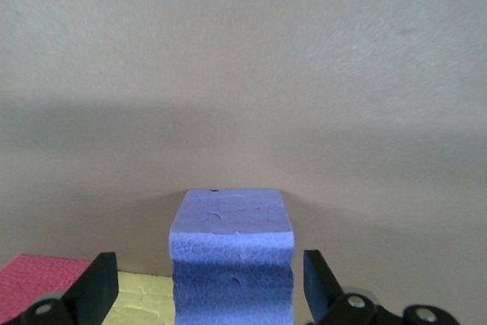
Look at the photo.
1. If the gripper needs to reach the red cube at 29,281, does it go right or left from the camera's viewpoint?
left
2. Was the camera aimed too far right to have the red cube at 29,281 centred?
yes
3. Between the blue-violet cube at 232,256 and the yellow cube at 141,311, which would max() with key set to pixel x return, the blue-violet cube at 232,256 or the yellow cube at 141,311?
the blue-violet cube
4. Of the yellow cube at 141,311 or the blue-violet cube at 232,256, which one would someone be wrong to call the one on the right in this photo?
the yellow cube
